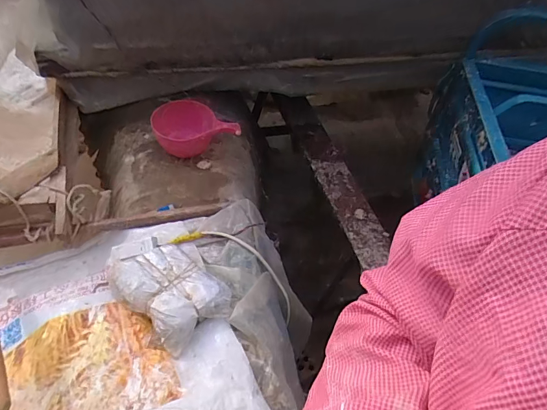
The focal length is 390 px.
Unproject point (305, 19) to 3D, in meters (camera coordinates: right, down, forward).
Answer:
(0.088, -0.501, 1.040)

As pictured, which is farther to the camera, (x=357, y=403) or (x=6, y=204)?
(x=6, y=204)

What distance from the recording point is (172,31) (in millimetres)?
1092

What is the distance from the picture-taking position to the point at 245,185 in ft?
3.450

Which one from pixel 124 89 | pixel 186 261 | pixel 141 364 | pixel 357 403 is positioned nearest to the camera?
pixel 357 403

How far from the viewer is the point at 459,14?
1202 millimetres

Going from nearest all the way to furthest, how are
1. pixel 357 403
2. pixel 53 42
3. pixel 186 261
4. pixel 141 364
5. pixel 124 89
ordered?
pixel 357 403 < pixel 141 364 < pixel 186 261 < pixel 53 42 < pixel 124 89

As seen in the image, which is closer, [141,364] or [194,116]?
[141,364]

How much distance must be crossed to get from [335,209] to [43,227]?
30.89 inches

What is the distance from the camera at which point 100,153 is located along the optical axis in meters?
1.228

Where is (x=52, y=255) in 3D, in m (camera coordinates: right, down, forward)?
(-0.483, 0.111, 0.866)

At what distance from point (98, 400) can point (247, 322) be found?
266mm

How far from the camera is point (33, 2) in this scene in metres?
0.976

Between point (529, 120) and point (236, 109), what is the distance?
112.3cm

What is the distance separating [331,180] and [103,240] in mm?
731

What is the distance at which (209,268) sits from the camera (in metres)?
0.807

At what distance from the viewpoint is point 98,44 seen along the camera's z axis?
102.8cm

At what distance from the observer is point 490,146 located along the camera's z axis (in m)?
0.910

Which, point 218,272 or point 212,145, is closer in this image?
point 218,272

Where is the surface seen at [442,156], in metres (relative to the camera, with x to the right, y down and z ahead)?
(0.564, -0.161, 1.264)

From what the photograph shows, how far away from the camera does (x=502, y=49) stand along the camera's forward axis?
140.7cm

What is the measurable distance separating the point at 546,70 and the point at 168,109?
1168 mm

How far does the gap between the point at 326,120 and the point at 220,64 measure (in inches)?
54.12
